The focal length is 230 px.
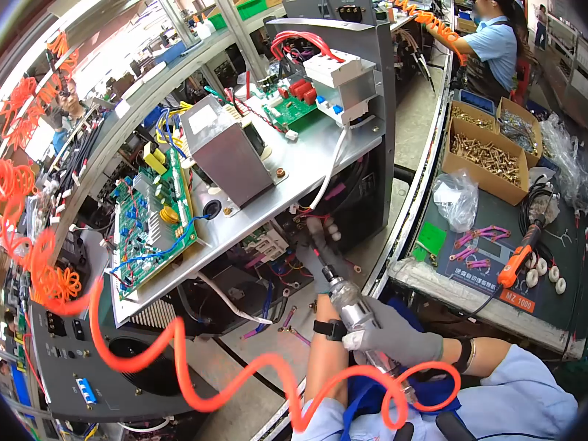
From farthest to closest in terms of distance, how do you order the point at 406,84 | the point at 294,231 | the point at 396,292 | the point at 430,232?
the point at 406,84, the point at 396,292, the point at 430,232, the point at 294,231

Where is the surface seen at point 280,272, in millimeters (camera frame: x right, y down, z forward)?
(-28, 110, 469)

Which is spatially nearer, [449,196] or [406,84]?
[449,196]

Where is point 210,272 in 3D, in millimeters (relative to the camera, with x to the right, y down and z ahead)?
(-140, 88, 354)

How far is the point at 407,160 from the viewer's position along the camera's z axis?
1.848 feet

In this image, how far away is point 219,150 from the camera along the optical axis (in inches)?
7.85

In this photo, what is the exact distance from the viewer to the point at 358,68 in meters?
0.194

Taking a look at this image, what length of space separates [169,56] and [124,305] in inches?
30.31

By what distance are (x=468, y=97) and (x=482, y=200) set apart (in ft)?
1.452

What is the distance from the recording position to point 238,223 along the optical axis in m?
0.265

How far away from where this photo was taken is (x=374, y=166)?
369 millimetres

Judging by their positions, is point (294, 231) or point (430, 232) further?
point (430, 232)

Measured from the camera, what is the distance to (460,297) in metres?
0.356

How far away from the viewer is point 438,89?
2.148ft

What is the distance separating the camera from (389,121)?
24.1cm

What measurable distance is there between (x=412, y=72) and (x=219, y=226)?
98.7 cm

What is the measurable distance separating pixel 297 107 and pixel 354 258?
34.3 centimetres

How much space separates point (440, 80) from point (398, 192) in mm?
661

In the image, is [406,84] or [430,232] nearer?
[430,232]

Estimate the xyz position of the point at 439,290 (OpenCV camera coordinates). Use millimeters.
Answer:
(299, 147, 381)

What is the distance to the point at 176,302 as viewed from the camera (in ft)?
1.521

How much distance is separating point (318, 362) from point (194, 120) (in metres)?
0.384

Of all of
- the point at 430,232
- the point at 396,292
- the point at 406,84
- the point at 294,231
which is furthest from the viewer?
the point at 406,84
